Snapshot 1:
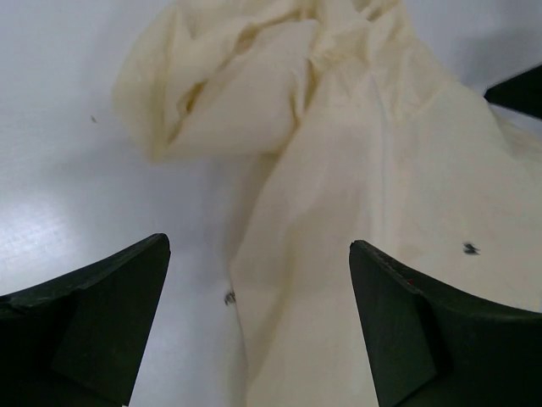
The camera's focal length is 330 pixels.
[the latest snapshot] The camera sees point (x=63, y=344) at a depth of 76mm.
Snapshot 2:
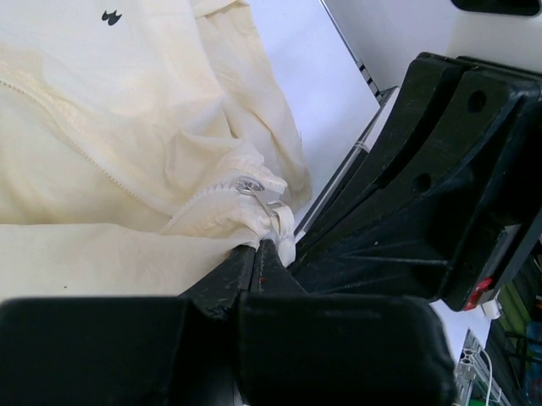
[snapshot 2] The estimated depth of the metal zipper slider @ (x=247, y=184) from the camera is 162mm.
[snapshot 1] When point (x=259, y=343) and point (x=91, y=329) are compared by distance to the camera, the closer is point (x=91, y=329).
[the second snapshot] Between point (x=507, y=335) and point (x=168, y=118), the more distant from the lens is point (x=507, y=335).
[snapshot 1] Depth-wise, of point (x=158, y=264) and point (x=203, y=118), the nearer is point (x=158, y=264).
